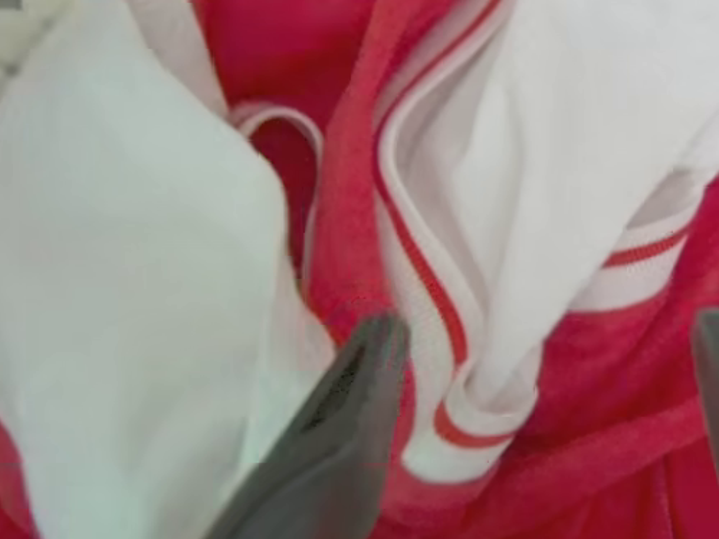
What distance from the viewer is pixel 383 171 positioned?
0.443 ft

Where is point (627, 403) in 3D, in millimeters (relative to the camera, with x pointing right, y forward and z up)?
(58, 146, -30)

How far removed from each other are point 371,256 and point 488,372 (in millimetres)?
30

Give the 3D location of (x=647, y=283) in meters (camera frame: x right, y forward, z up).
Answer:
(0.058, 0.135, -0.003)

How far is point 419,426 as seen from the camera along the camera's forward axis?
0.399 ft

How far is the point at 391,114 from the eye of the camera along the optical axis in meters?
0.139

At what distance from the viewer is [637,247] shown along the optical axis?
5.14 inches

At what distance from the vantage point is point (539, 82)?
126mm

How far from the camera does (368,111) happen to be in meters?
0.137

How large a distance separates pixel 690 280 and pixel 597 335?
0.028 m

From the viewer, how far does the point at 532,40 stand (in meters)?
0.128

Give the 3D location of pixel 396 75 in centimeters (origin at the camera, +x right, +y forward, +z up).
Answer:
(0.8, 14.2, 3.9)

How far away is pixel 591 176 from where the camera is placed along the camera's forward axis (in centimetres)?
12.2

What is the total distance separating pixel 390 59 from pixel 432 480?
80 mm

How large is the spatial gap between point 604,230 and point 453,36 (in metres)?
0.052

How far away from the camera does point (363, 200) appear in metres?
0.132
